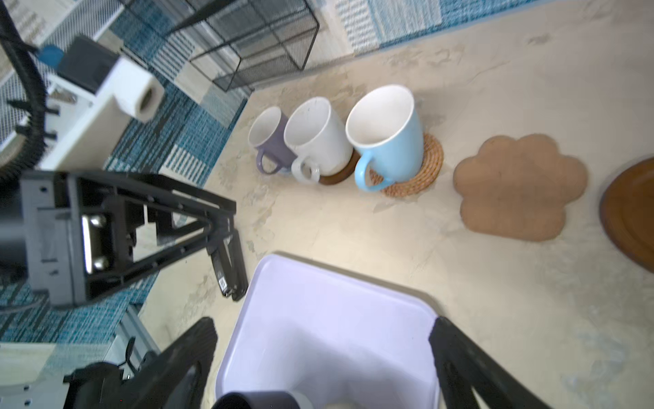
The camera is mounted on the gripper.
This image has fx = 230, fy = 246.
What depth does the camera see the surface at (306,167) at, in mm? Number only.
398
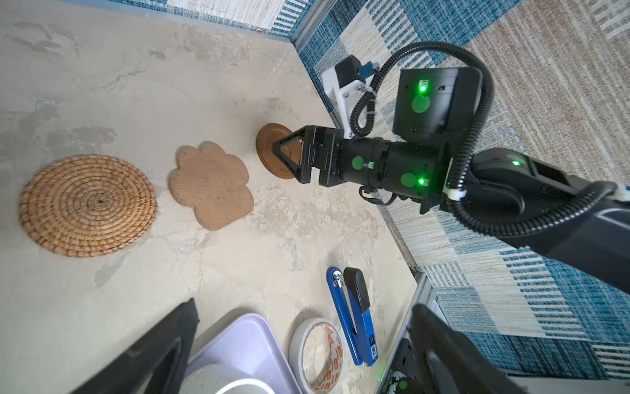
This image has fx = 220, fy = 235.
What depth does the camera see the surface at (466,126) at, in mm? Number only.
195
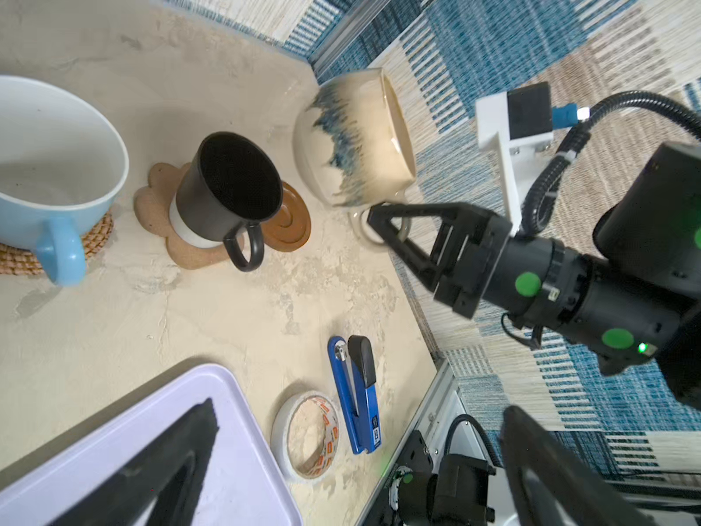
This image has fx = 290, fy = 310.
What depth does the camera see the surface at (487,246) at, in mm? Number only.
182
